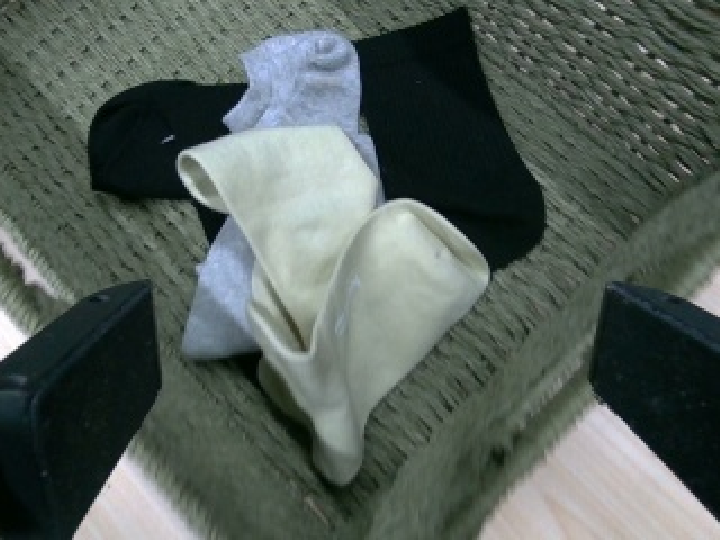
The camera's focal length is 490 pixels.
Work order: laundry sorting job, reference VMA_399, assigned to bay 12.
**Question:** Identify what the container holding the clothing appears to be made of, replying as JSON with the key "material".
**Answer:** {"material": "woven fibre"}

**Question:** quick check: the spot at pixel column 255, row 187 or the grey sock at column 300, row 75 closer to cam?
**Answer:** spot at pixel column 255, row 187

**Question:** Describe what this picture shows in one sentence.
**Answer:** A few black, grey and pale yellow socks lie in a pile inside a green woven basket, with two dark gripper fingers at the sides of the view.

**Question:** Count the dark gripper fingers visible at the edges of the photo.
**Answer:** There are two dark gripper fingers.

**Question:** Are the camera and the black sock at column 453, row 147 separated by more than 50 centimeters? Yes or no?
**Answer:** no

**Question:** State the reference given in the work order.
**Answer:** VMA_399

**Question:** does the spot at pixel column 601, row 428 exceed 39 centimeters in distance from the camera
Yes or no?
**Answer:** no

